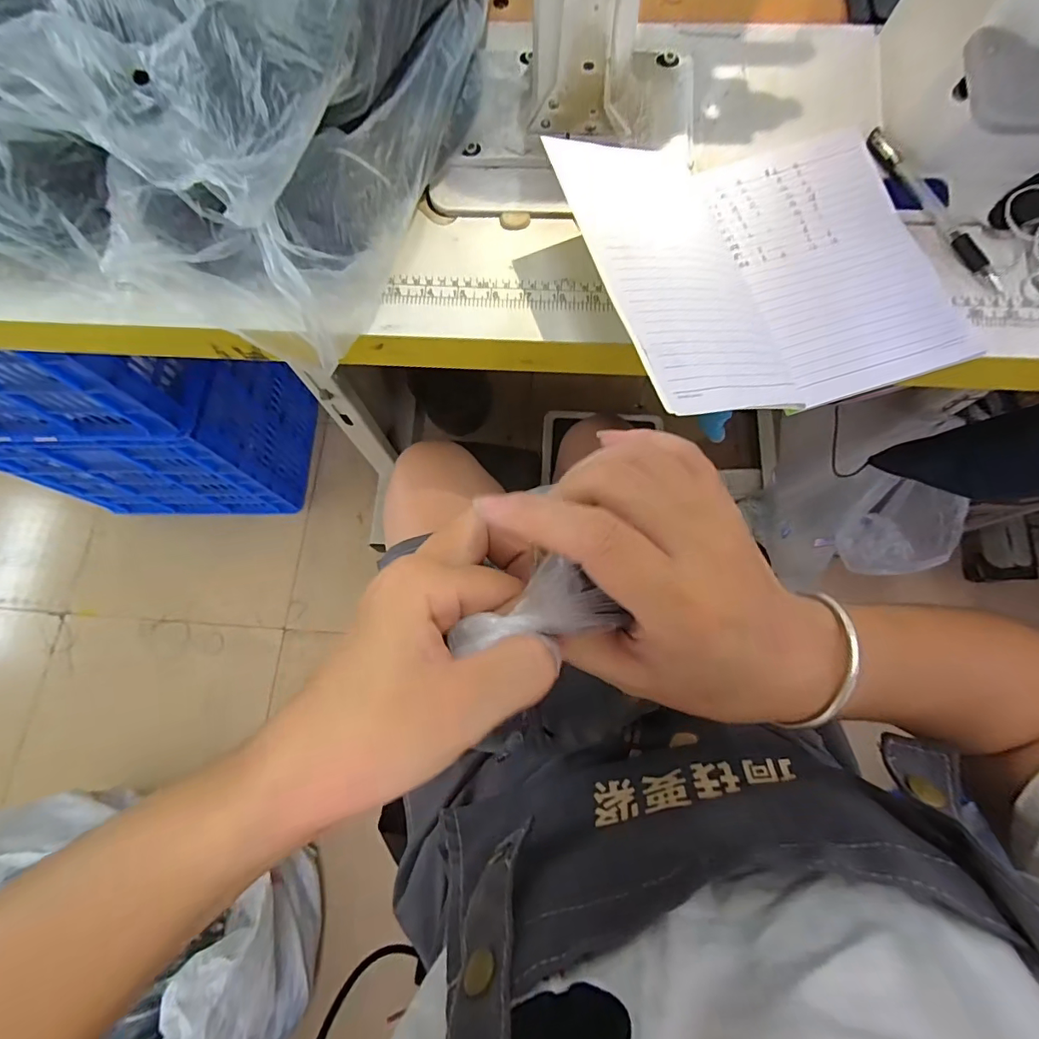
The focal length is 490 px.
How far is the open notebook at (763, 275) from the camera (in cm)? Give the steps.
Edge pixels: (545, 138), (980, 353)
True size across the view ≈ 33.3 cm
Size in the image = √((980 − 545)² + (353 − 138)²) = 485 px
Distance from the camera = focal length × true size ÷ size in the image = 490 × 33.3 ÷ 485 = 33.6 cm
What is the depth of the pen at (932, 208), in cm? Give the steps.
Edge pixels: (869, 134), (997, 289)
True size across the view ≈ 15.3 cm
Size in the image = √((997 − 869)² + (289 − 134)²) = 201 px
Distance from the camera = focal length × true size ÷ size in the image = 490 × 15.3 ÷ 201 = 37.3 cm
